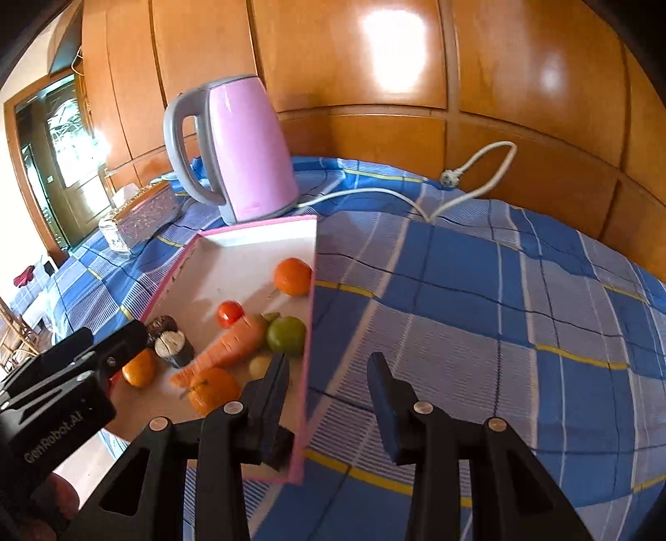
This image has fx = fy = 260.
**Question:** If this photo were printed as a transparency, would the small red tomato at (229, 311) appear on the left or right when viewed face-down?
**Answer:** right

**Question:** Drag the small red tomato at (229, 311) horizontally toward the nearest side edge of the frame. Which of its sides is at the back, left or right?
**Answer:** right

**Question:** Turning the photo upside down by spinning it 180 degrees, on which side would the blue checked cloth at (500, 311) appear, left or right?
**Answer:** left

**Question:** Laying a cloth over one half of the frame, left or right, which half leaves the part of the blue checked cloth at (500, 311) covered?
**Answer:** right

